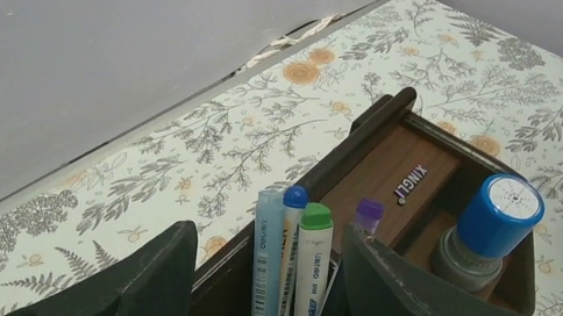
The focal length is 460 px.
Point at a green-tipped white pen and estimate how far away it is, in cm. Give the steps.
Location: (313, 266)
Opposite edges: (295, 291), (324, 294)
Apparent size = sqrt((324 - 295)^2 + (294 - 291)^2) = 29 px
Actual size: about 1.2 cm
Depth = focal length * actual size / apparent size = 460 * 1.2 / 29 = 19.0 cm
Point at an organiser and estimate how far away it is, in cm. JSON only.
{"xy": [369, 133], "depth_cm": 23.4}
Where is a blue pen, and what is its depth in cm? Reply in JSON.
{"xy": [268, 289], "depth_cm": 18.0}
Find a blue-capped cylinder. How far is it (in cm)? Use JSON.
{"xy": [497, 220], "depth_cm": 19.2}
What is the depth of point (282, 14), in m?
0.542
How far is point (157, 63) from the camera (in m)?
0.450
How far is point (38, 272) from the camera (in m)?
0.334
